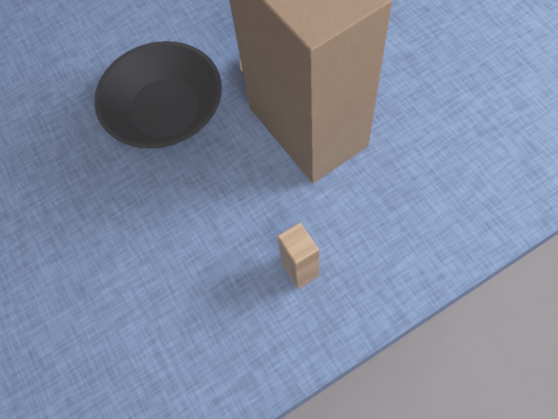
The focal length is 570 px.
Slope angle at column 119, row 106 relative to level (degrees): 46 degrees
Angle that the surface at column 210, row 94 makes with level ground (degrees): 48 degrees
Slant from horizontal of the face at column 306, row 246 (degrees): 0 degrees
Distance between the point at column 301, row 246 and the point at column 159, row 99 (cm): 18.6 cm
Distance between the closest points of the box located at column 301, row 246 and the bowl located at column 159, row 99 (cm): 10.9 cm
